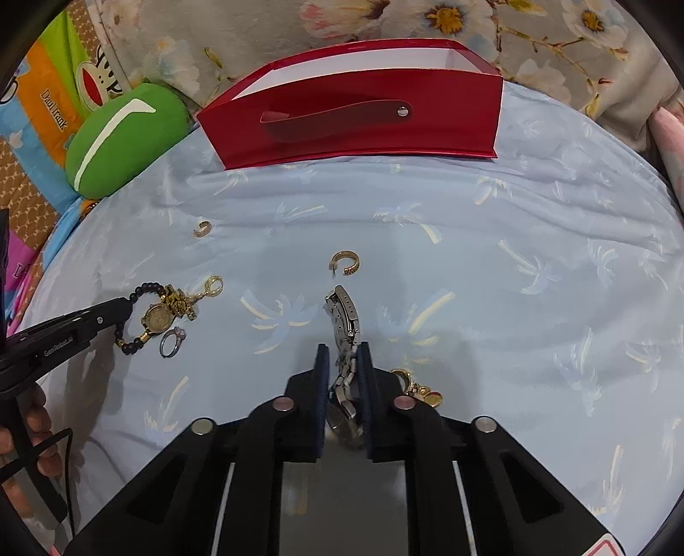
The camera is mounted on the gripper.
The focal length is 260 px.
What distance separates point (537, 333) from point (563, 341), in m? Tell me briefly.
roughly 0.020 metres
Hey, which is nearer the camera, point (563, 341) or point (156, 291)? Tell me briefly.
Point (563, 341) is nearer the lens.
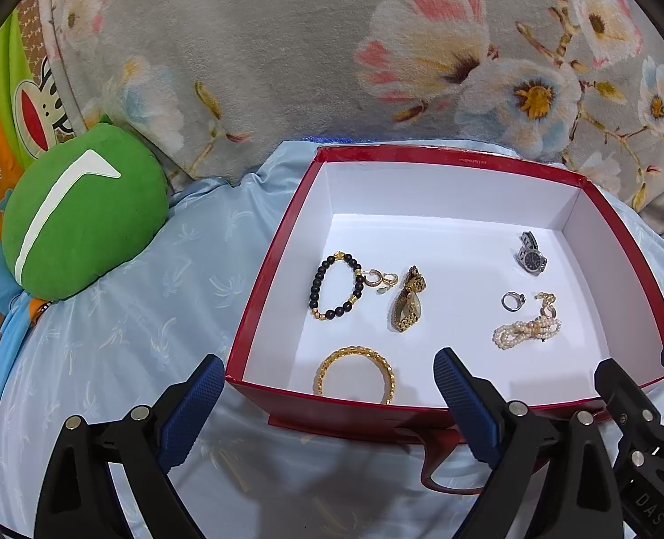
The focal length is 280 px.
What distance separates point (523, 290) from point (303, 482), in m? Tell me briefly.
roughly 0.253 metres
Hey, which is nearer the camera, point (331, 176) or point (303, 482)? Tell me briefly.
Point (303, 482) is nearer the lens.
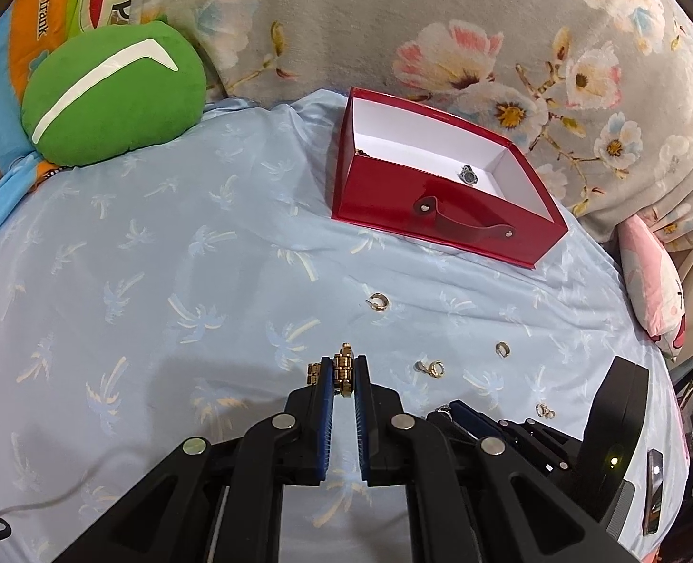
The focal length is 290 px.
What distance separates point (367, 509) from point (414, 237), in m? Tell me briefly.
roughly 0.291 metres
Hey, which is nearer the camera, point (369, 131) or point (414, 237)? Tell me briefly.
Point (414, 237) is nearer the lens.
